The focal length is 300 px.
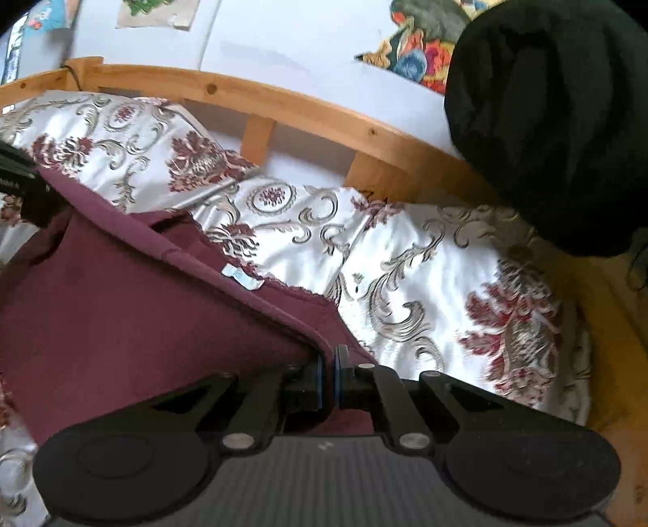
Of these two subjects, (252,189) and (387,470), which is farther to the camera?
(252,189)

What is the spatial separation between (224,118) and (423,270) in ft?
1.414

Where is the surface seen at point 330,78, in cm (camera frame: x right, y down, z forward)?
(0.3, -35.2, 44.7)

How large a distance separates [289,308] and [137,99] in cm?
51.4

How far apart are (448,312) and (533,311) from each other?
0.111 m

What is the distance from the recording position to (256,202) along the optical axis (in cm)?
42.1

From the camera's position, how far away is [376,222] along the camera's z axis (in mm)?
403

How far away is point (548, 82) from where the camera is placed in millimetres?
143

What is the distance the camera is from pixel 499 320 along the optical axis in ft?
0.936

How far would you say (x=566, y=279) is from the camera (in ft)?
1.049

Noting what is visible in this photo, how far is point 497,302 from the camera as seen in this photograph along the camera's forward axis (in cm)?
29.4

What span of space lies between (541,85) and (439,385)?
9.01 inches

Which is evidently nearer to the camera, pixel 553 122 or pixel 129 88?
pixel 553 122

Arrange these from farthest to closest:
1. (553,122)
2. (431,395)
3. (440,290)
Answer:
(440,290)
(553,122)
(431,395)

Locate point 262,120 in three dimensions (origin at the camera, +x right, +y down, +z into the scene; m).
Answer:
(-0.111, -0.267, 0.452)

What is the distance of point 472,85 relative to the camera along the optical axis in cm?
20.2

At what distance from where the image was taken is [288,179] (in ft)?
1.724

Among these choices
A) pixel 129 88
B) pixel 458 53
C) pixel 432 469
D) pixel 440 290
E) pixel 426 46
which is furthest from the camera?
pixel 129 88

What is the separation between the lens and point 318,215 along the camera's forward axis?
42.2 cm

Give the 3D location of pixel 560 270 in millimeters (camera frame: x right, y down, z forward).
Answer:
(310, -10, 317)

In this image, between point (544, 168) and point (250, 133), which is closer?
point (544, 168)

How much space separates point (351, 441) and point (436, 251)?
1.099ft

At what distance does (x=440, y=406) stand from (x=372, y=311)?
0.255 m
